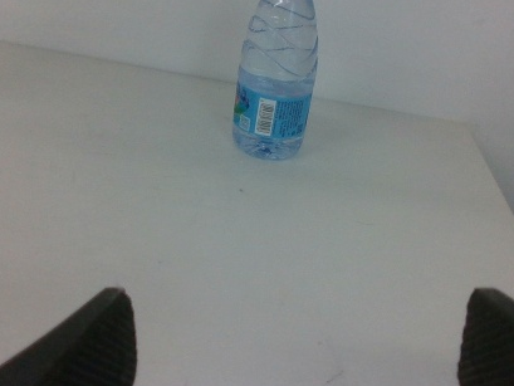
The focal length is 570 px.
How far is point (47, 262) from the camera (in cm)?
34.6
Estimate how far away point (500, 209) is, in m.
0.496
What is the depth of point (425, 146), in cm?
58.5
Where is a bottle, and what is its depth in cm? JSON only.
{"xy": [279, 47], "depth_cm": 44.6}
